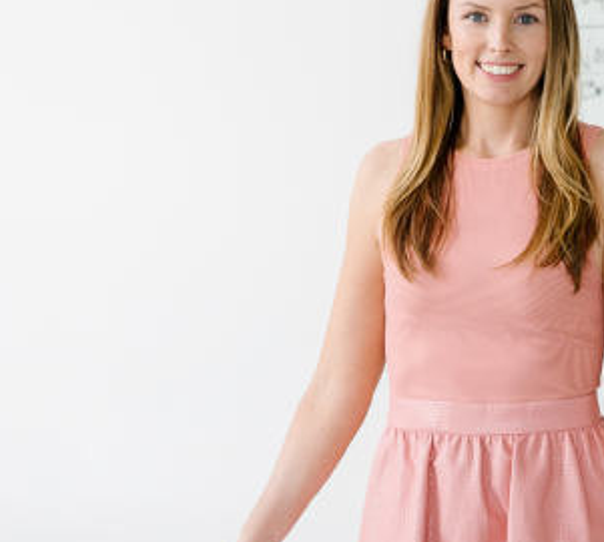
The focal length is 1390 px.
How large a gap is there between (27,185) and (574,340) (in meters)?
1.76

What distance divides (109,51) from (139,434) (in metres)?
0.85

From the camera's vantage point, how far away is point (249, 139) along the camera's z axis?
3011mm

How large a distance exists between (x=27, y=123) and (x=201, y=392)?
0.72 metres

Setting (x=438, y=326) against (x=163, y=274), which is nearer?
(x=438, y=326)

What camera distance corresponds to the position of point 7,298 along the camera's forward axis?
3.22m

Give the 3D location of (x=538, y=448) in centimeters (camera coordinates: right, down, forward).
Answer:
(30, 22, 172)

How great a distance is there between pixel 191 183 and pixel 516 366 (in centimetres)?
146

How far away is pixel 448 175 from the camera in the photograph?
1825mm

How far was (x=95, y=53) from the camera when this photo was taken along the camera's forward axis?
10.2 ft

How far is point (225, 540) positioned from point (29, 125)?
102 centimetres

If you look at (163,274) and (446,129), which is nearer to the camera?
(446,129)

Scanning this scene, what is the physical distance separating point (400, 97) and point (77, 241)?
0.80m

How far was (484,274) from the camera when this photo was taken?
1747 millimetres

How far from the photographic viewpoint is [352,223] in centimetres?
188

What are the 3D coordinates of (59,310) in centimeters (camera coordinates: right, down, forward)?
(-54, 9, 317)

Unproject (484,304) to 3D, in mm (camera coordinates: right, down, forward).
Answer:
(229, 41, 1740)

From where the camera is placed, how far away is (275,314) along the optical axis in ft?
9.89

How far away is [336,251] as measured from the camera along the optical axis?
297cm

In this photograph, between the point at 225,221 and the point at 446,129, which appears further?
the point at 225,221

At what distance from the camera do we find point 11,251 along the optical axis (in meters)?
3.21
